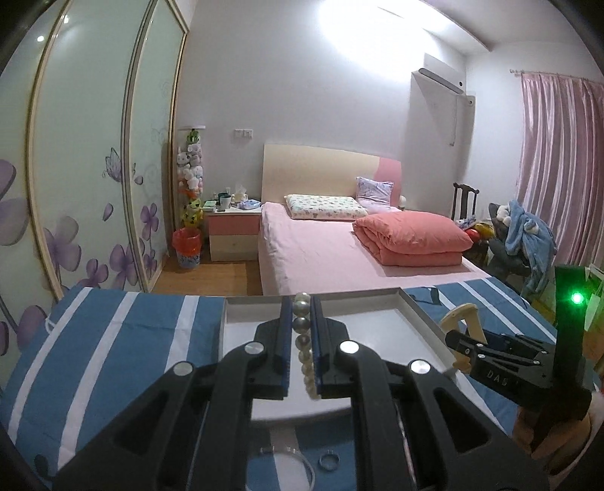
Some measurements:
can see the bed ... yes
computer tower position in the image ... not found
